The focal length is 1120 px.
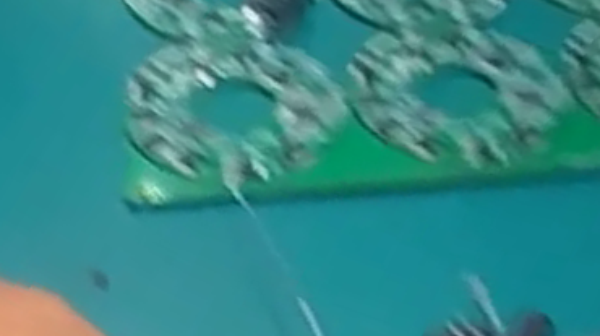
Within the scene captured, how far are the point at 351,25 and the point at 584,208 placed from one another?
112 millimetres

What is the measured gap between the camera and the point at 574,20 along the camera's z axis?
0.392 meters

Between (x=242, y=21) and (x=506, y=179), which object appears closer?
(x=506, y=179)

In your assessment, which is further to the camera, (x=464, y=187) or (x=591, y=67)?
(x=591, y=67)

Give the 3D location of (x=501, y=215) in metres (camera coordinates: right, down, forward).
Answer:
(0.059, 0.014, 0.326)

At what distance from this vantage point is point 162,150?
337 mm

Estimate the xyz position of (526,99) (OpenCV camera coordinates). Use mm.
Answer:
(72, -22, 355)

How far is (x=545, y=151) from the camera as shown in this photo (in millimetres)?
342

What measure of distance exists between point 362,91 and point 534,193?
0.213ft

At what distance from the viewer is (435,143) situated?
342mm

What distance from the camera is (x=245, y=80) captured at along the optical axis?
0.367 meters

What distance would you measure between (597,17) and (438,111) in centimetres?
8.1

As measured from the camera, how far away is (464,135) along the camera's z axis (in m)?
0.344

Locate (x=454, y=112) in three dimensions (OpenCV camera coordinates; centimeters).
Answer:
(4.9, -1.7, 35.2)

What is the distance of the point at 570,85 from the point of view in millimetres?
361

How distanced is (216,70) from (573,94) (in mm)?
115

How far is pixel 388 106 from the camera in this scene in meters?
0.355

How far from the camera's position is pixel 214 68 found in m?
0.369

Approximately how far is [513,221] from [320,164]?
60 mm

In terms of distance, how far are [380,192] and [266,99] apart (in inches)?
2.06
